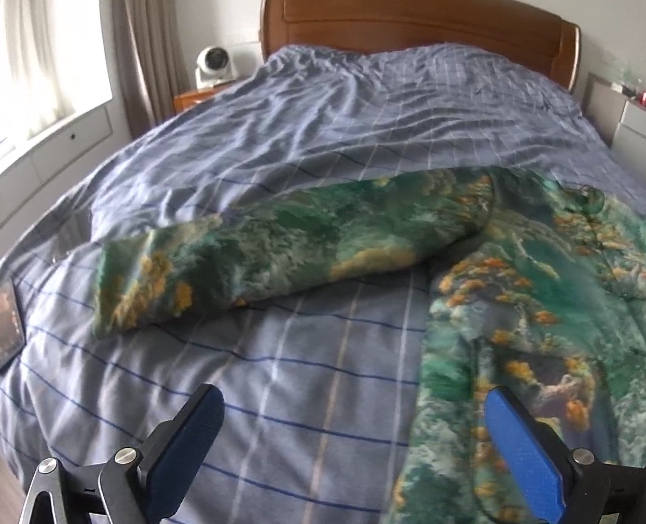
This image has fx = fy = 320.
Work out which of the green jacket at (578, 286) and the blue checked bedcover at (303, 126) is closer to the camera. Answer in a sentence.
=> For the green jacket at (578, 286) versus the blue checked bedcover at (303, 126), closer to the camera is the green jacket.
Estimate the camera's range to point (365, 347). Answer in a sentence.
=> Point (365, 347) is at a depth of 0.249 metres.
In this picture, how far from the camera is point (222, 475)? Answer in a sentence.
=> The depth of point (222, 475) is 0.174 metres.
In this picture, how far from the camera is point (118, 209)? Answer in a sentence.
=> The range from the camera to point (118, 209) is 0.455 metres.
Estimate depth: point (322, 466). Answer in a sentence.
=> Relative to the camera, point (322, 466) sits at a depth of 0.179 metres.
